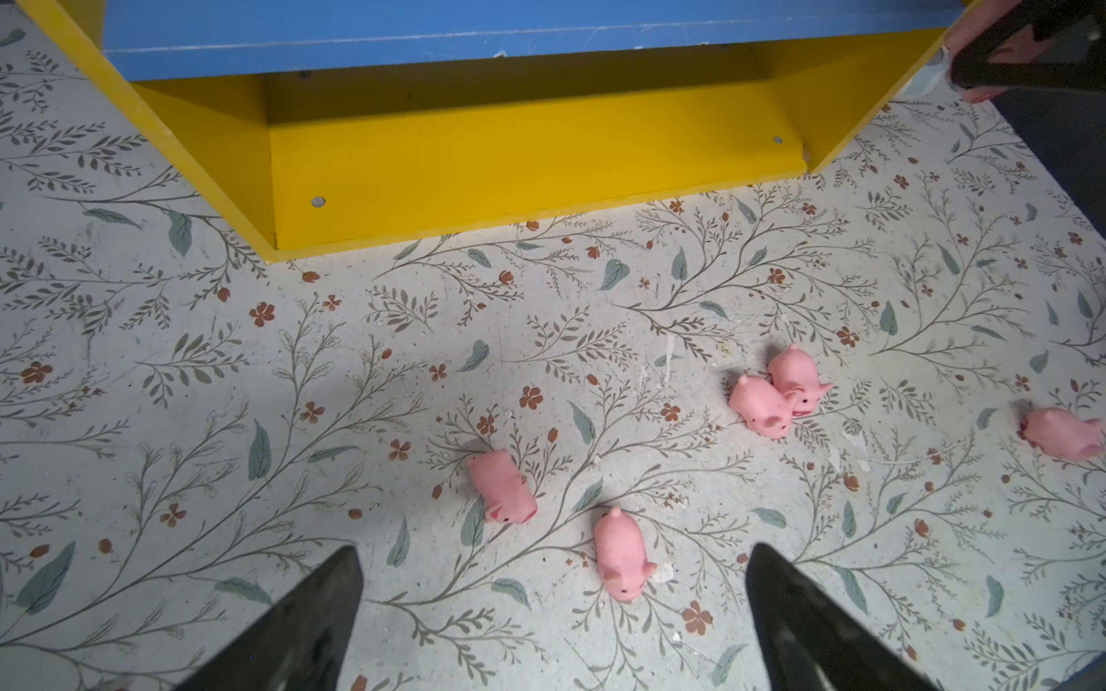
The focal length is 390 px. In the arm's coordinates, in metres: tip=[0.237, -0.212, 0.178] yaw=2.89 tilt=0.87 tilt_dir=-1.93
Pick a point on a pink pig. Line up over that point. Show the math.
Pink pig: at (497, 478)
Spot straight below the gripper: (517, 541)
Error right in the image ≈ -0.015 m
Error up in the image ≈ 0.032 m
Image right, in the arm's axes = (cos(yaw), sin(yaw)) = (cos(2.89), sin(2.89)) = (-0.969, 0.249)
Image up, in the arm's axes = (-sin(yaw), cos(yaw)) = (-0.249, -0.969)
Move = error right × image right + error up × image up = -0.015 × (-0.969, 0.249) + 0.032 × (-0.249, -0.969) = (0.007, -0.035) m
New position = tip + move = (0.237, -0.212) + (0.007, -0.035) = (0.244, -0.247) m
Length of the move = √(0.007² + (-0.035)²) = 0.036 m
Already lined up (within 0.02 m)? 0.036 ≥ 0.02, so no
